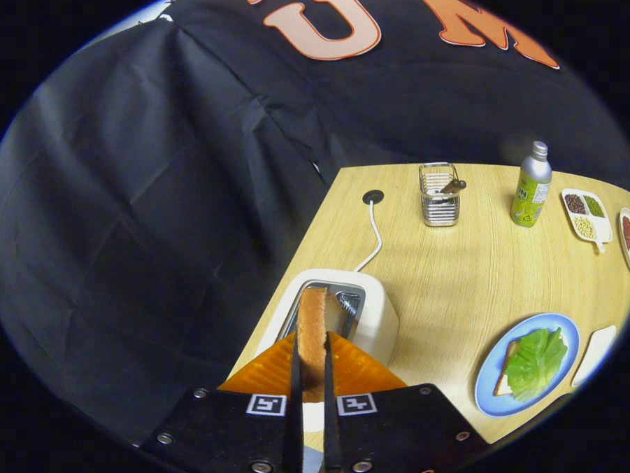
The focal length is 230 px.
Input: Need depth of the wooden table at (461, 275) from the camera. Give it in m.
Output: Around 0.335 meters.
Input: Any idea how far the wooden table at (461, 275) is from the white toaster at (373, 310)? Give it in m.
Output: Around 0.231 meters.
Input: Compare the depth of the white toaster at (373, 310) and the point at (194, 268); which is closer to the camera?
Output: The white toaster at (373, 310).
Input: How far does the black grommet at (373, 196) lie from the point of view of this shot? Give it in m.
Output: Around 0.563 meters.
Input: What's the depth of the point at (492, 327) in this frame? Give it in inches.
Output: Around 9.8 inches.
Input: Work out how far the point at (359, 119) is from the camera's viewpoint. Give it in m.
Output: Around 0.687 meters.
